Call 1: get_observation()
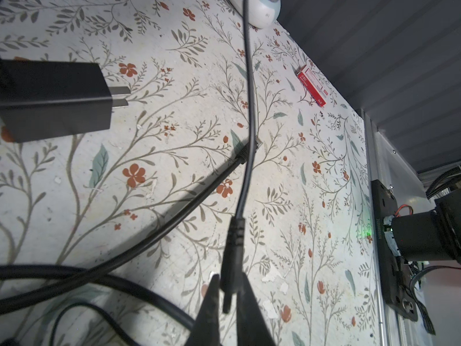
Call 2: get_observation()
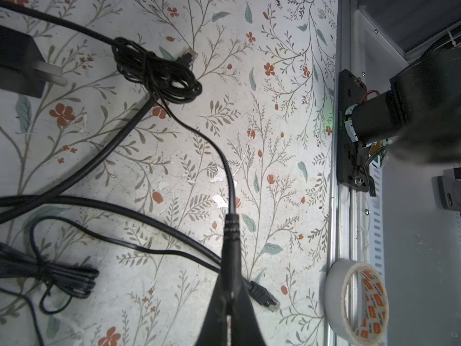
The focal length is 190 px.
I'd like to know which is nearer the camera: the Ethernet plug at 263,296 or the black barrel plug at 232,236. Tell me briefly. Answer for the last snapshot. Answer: The black barrel plug, I think.
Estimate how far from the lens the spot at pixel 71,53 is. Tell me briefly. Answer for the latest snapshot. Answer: Depth: 16.0cm.
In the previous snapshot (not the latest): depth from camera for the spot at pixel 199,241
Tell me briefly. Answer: Close to 14.9cm.
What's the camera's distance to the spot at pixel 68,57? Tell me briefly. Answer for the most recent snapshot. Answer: The camera is 15.9cm from the spot at pixel 68,57.
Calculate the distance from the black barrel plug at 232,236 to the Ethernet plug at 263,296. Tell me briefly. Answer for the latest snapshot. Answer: roughly 15.2cm
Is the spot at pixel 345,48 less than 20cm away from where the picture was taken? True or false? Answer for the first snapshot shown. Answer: false
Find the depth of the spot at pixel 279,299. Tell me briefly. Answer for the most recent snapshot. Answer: Close to 21.5cm.
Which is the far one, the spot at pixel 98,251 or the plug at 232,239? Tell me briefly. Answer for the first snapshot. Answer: The spot at pixel 98,251 is deeper.
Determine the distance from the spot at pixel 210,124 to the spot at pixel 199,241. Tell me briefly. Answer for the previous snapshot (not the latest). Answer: It's about 10.5cm.
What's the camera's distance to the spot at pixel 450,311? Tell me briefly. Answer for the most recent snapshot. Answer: 39.7cm from the camera.
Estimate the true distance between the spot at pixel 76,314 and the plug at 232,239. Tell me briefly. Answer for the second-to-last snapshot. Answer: About 9.7cm, straight-line.
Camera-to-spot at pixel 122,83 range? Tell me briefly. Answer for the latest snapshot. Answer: 17.5cm.
